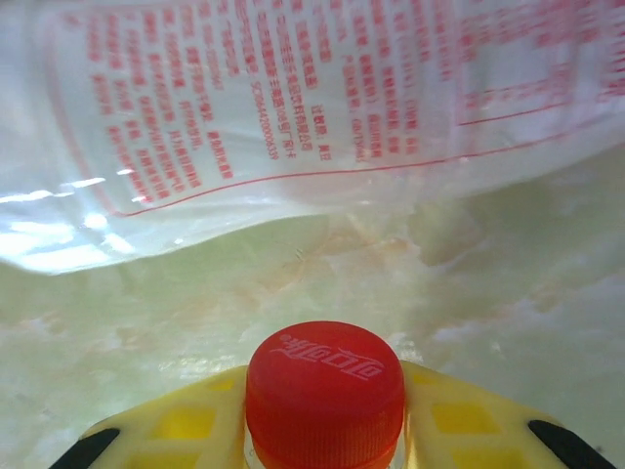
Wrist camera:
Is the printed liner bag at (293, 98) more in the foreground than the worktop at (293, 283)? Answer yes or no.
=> Yes.
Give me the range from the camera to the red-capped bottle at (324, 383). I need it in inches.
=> 2.8 in.
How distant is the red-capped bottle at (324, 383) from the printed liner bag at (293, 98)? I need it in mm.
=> 50 mm.
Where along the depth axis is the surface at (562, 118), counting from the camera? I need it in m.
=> 0.064 m.
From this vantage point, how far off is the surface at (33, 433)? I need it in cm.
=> 15.6 cm.
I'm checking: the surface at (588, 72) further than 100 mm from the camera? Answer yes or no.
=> No.
